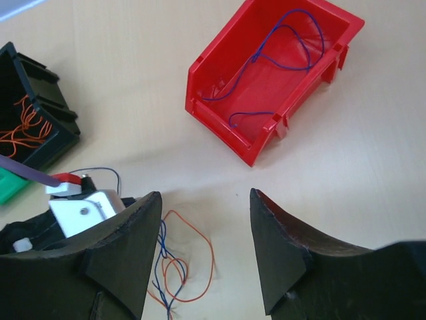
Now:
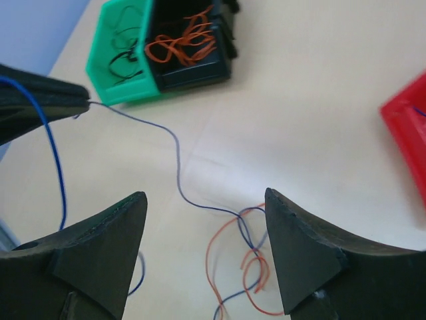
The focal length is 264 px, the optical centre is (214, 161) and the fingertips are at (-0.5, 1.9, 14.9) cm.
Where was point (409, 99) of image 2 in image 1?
[193, 97]
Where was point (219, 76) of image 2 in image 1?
[69, 141]
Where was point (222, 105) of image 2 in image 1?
[87, 160]
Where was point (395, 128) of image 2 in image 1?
[200, 118]
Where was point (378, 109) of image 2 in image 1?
[186, 110]
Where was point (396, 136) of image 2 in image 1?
[204, 123]
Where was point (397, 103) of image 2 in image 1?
[190, 102]
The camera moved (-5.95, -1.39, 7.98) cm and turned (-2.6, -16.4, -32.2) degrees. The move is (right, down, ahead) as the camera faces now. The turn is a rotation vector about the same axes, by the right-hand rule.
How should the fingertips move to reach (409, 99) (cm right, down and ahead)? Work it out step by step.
Match in image 1: (193, 97)
Lens distortion: small
Without the rotation = (193, 97) rotated by (2.6, 16.4, 32.2) degrees = (309, 102)
Parallax in x = 309 − 409 = -100 px
Pixels from centre = 309 − 214 = 95 px
Depth = (focal length × move right − pixels from centre × move ahead) / parallax = (264 × (-5.95) − 95 × 7.98) / (-100) = (-1570.8 − 758.1) / (-100) = -2328.9 / (-100) = 23.3 cm
Right of the camera ≈ 17.5 cm
Down from the camera ≈ -5.6 cm
Offset = (right, down, depth) − fingertips = (17.5, -5.6, 23.3) − (-0.5, 1.9, 14.9) = (18.0, -7.5, 8.4) cm
Between the fingers? no
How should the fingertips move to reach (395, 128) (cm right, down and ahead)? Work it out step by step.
Match in image 1: (200, 118)
Lens distortion: small
Without the rotation = (200, 118) rotated by (2.6, 16.4, 32.2) degrees = (303, 125)
Parallax in x = 303 − 395 = -92 px
Pixels from centre = 303 − 214 = 89 px
Depth = (focal length × move right − pixels from centre × move ahead) / parallax = (264 × (-5.95) − 89 × 7.98) / (-92) = (-1570.8 − 710.22) / (-92) = -2281.02 / (-92) = 24.8 cm
Right of the camera ≈ 17.2 cm
Down from the camera ≈ -3.2 cm
Offset = (right, down, depth) − fingertips = (17.2, -3.2, 24.8) − (-0.5, 1.9, 14.9) = (17.7, -5.1, 9.9) cm
Between the fingers? no
